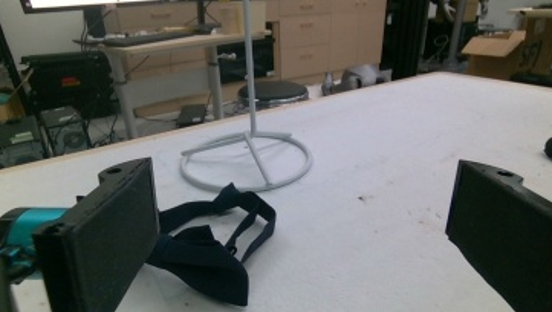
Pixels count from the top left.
How far apart are pixel column 185, row 263 and pixel column 251, row 81 in real space, point to point? In cm, please. Answer: The distance is about 18.9 cm.
For my depth test, please say which of pixel column 444, row 11 and pixel column 271, row 234 is the farther object. Answer: Pixel column 444, row 11 is farther.
Check whether pixel column 185, row 263 lies at a greater depth than pixel column 251, row 81. Answer yes or no. Answer: no
